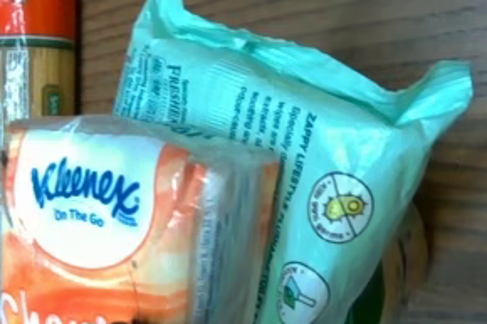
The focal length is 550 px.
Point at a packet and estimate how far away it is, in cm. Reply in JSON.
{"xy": [140, 215], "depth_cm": 9.4}
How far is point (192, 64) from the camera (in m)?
0.115
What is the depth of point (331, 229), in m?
0.100
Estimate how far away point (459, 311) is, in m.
0.190
